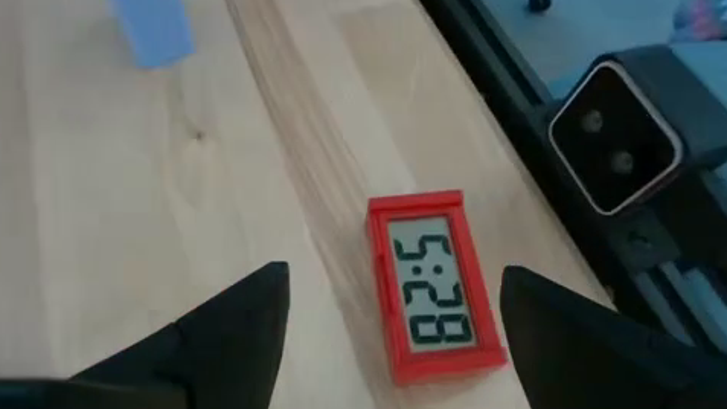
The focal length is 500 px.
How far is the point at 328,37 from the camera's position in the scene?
23.9cm

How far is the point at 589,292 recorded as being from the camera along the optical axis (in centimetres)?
18.4

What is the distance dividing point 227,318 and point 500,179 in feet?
0.51

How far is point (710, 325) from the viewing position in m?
0.18

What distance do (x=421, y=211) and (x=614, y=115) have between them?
2.87 inches

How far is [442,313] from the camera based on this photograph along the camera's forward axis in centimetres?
16.3

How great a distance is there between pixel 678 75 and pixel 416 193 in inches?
3.82

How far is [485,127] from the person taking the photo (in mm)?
219

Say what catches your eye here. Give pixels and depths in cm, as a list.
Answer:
- red clock (435, 286): 16.7 cm

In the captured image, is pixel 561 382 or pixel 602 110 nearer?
pixel 561 382

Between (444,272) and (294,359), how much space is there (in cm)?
5.8

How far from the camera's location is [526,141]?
0.22 meters

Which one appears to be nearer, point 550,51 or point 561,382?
point 561,382

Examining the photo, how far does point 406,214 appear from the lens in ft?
0.59

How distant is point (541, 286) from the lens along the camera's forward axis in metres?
0.09

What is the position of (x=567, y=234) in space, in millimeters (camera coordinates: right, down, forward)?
(80, 12, 196)

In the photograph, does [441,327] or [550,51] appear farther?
[550,51]

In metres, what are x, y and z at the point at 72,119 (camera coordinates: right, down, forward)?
(-0.123, -0.036, 0.204)
